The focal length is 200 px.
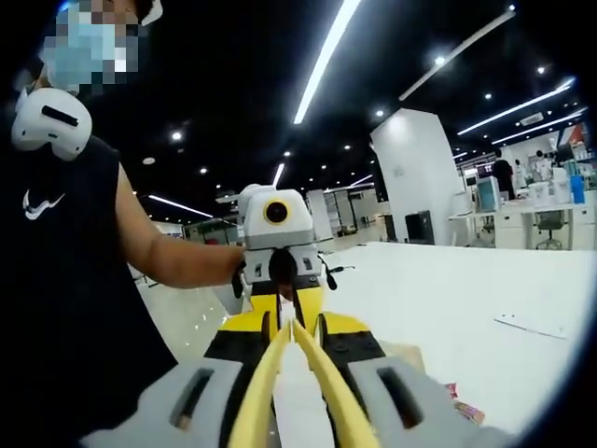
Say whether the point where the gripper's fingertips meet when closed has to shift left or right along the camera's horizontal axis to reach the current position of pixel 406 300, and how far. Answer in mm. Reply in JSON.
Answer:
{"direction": "right", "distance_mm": 400}

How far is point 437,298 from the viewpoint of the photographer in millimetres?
526

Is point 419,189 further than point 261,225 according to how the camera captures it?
Yes

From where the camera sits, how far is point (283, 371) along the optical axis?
0.409 meters

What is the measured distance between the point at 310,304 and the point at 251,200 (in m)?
0.130

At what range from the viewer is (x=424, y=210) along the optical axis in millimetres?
2522

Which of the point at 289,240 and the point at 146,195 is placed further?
the point at 146,195

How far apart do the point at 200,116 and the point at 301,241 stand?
113.65 inches

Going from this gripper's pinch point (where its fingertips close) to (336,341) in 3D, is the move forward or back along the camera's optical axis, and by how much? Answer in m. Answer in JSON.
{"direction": "back", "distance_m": 0.054}

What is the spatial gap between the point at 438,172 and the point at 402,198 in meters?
0.804

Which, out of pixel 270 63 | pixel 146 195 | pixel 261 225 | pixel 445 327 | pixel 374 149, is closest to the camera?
pixel 261 225

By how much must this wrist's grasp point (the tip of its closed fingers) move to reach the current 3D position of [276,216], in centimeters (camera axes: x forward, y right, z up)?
(8.1, -3.1, 6.7)

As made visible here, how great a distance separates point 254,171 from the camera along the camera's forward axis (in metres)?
4.556

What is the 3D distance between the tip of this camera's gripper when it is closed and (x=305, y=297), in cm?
1.9

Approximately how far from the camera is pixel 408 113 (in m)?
2.397

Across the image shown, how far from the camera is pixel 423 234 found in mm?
2416

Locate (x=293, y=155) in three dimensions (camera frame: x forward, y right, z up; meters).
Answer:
(4.140, -0.040, 1.567)

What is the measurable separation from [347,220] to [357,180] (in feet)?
4.000

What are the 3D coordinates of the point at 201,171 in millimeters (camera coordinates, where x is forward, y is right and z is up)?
(3829, -2051, 1206)

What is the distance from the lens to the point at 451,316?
392 mm

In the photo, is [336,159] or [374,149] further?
[336,159]

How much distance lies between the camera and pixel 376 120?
2971 millimetres

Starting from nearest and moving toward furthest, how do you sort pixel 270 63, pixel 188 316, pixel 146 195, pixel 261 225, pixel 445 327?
1. pixel 261 225
2. pixel 445 327
3. pixel 270 63
4. pixel 188 316
5. pixel 146 195

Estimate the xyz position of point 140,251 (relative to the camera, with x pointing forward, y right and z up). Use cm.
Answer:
(28.4, -29.1, -4.7)

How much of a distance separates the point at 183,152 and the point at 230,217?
9.932 ft

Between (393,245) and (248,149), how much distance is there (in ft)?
10.241

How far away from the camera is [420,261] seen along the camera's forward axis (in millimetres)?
949
